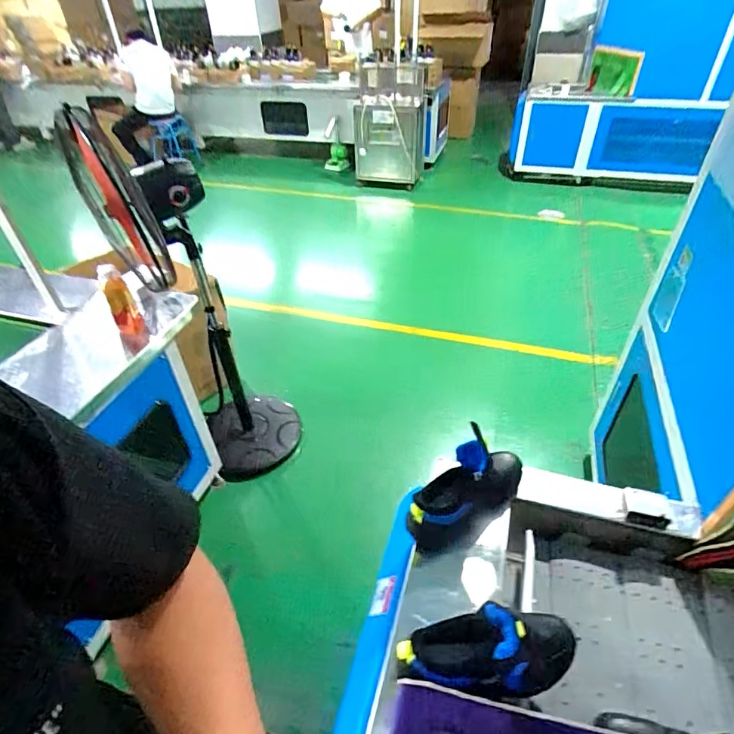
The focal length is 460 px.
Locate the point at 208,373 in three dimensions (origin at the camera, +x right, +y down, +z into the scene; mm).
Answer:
(-693, 28, 2016)

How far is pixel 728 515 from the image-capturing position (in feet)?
2.483

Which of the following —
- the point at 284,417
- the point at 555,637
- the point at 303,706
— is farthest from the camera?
the point at 284,417

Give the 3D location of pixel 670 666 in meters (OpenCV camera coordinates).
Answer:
(0.476, 0.469, 0.721)

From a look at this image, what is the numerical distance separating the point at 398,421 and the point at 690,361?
1.196m

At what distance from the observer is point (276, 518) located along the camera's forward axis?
67.57 inches

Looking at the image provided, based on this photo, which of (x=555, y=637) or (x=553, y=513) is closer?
(x=555, y=637)

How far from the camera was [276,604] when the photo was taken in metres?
1.478

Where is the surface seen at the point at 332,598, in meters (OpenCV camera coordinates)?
(-0.110, 0.741, 1.475)

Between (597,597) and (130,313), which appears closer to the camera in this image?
(597,597)

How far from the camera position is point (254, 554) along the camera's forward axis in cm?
160.6

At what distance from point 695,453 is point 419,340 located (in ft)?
4.371

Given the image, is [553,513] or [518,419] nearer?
[553,513]

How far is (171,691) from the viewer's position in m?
0.340

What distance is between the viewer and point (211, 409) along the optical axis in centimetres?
200.9

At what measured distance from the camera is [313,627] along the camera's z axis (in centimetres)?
139.6

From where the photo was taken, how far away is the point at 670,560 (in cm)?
82.1

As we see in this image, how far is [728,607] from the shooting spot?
0.773 meters

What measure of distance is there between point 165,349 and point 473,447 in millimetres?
944

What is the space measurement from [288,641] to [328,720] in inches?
9.97

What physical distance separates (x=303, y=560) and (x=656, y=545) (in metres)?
1.114

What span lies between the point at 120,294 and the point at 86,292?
0.265m

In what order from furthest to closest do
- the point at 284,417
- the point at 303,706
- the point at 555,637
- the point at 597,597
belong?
1. the point at 284,417
2. the point at 303,706
3. the point at 597,597
4. the point at 555,637
